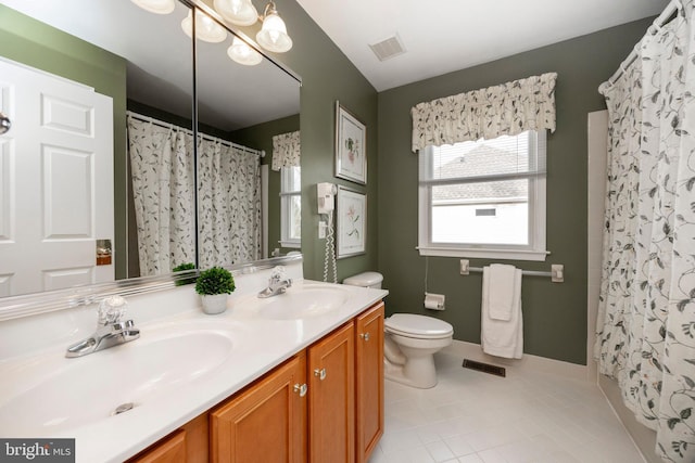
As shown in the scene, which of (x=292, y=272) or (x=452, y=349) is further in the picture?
(x=452, y=349)

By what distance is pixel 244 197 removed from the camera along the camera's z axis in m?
1.37

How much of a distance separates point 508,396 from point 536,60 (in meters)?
2.51

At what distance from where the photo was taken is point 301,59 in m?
1.68

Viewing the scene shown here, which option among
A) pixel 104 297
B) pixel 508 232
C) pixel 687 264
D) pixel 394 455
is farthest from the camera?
pixel 508 232

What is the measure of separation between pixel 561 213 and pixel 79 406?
106 inches

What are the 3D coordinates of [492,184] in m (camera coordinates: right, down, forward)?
(1.22, -0.39, 2.23)

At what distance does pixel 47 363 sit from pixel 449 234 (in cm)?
244

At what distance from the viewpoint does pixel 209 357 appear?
81cm

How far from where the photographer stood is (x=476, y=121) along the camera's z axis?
86.8 inches

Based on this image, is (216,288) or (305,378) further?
(216,288)

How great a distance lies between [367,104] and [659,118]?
190 centimetres

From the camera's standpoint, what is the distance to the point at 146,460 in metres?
0.44

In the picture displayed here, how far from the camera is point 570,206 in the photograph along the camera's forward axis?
1.99 metres

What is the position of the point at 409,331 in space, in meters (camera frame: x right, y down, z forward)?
(0.44, 0.70, 1.86)

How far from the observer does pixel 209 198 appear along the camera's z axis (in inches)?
46.8

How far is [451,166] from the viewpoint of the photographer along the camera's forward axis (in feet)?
7.80

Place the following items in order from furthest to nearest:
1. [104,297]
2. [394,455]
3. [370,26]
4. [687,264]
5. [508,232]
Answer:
[508,232] → [370,26] → [394,455] → [687,264] → [104,297]

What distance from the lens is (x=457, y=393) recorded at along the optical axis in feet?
6.14

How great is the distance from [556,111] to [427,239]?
4.54ft

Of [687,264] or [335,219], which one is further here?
[335,219]

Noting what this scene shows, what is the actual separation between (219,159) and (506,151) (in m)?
2.14

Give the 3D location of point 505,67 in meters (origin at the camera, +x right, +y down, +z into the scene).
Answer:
(1.28, -1.33, 2.16)
